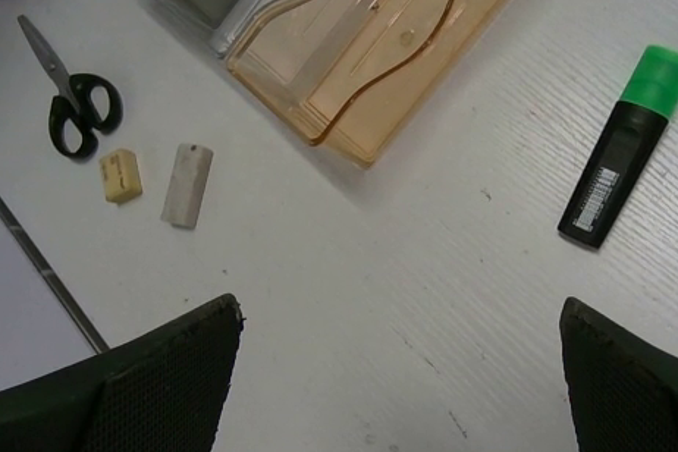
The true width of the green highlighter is 0.027 m.
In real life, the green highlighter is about 0.105 m long.
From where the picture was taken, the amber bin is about 0.354 m away.
